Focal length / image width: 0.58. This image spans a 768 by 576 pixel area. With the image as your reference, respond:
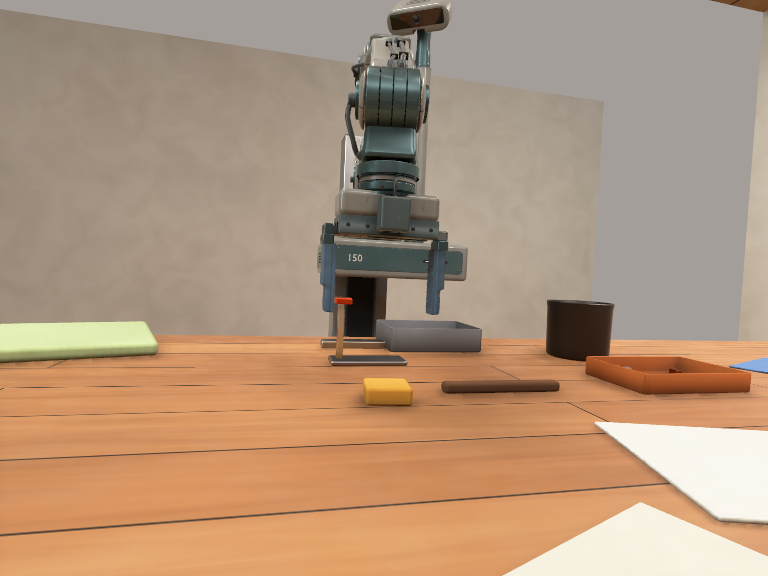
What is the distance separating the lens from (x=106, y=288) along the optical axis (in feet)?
13.763

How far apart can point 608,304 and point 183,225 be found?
4228 mm

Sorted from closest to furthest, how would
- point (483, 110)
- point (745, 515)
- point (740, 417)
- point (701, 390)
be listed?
point (745, 515)
point (740, 417)
point (701, 390)
point (483, 110)

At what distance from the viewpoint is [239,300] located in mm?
4472

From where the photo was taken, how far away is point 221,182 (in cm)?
438.0

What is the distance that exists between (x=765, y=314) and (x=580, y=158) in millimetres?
2624

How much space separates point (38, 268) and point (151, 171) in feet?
4.323

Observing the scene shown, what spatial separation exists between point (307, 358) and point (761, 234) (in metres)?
4.034

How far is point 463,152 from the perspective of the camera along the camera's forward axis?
4.934 m

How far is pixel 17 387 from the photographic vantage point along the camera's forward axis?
0.498 meters

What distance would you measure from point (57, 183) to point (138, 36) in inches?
60.53

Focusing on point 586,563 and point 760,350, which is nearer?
point 586,563

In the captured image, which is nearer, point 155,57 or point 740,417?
point 740,417

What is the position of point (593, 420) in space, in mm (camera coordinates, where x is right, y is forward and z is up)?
(221, 475, -140)

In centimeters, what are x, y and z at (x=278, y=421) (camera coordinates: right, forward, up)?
(-10.0, 42.8, -12.7)

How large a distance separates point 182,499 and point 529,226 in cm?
526.6

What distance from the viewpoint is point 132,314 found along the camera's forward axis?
4.256 metres

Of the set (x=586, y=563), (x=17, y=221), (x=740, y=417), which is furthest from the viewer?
(x=17, y=221)

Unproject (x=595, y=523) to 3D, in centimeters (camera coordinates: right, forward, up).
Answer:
(12.9, 27.4, -14.3)

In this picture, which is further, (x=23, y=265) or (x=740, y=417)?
(x=23, y=265)

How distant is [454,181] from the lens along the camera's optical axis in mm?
4927

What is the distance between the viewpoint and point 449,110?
4.874 metres

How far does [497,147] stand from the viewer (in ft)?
16.480
